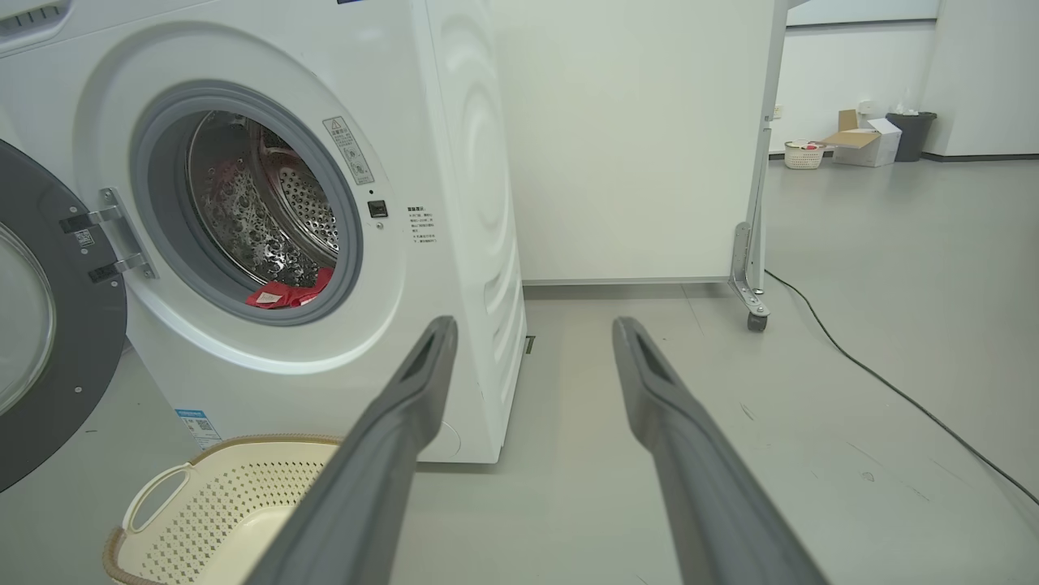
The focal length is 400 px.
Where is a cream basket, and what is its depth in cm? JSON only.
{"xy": [200, 543], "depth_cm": 54.3}
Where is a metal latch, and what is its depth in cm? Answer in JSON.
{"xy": [81, 222], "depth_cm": 47.7}
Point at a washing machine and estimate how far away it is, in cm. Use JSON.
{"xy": [254, 140], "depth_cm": 59.6}
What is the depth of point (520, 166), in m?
0.949
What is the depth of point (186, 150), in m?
0.505
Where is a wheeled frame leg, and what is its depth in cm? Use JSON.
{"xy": [741, 246], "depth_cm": 94.3}
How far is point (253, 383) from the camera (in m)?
0.616
